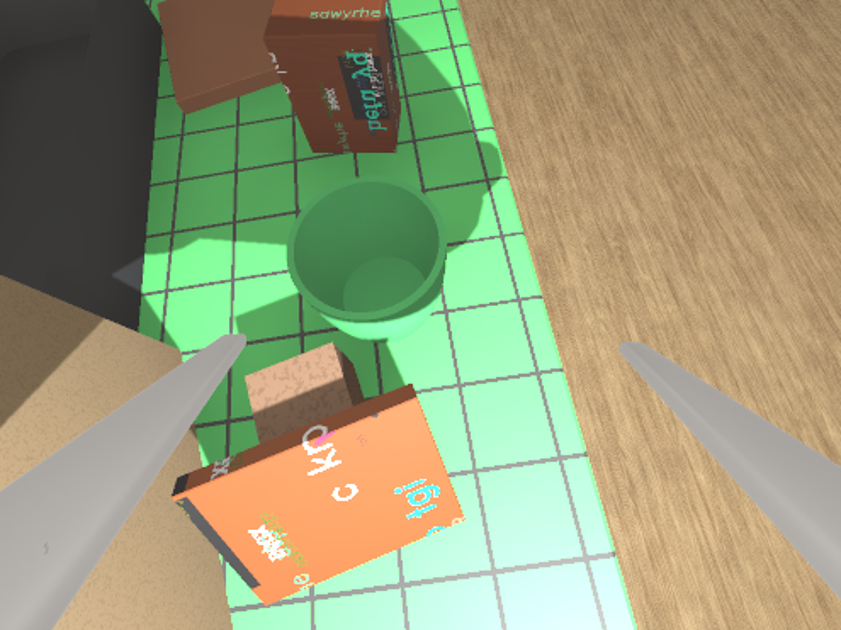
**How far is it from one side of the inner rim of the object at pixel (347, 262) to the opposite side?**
Roughly 6.2 cm

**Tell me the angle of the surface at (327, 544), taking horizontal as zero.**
Roughly 50°

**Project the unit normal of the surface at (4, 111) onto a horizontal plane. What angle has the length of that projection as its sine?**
Roughly 0°

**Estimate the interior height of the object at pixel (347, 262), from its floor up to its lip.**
Roughly 6.3 cm

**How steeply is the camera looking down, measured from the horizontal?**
Roughly 72°

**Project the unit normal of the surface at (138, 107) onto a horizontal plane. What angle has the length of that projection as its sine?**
Roughly 90°

